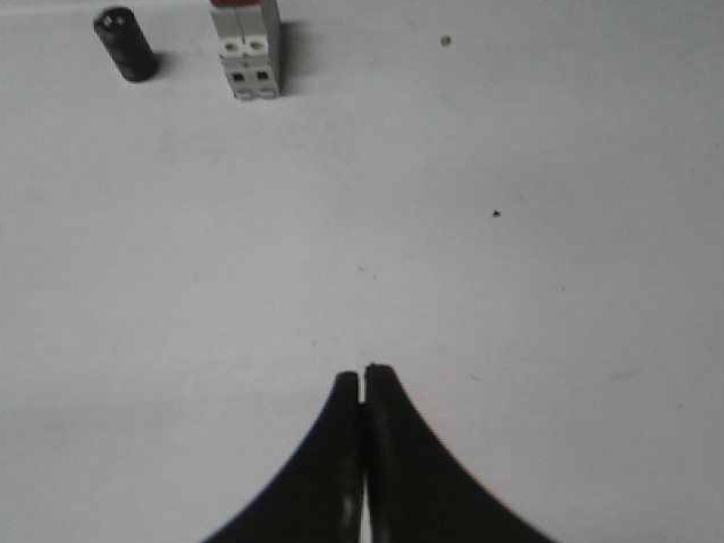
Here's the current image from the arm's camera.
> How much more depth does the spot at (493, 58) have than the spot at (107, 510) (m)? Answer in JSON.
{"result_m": 0.133}
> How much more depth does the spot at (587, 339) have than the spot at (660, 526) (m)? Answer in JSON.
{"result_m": 0.047}
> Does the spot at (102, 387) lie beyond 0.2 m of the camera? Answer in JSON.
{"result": true}
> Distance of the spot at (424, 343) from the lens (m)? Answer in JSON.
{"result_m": 0.340}
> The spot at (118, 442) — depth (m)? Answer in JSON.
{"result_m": 0.325}
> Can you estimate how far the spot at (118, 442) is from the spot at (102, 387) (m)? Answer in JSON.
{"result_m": 0.036}
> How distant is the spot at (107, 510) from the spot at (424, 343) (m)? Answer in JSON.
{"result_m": 0.197}
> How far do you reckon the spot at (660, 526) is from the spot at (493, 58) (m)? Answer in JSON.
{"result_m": 0.335}
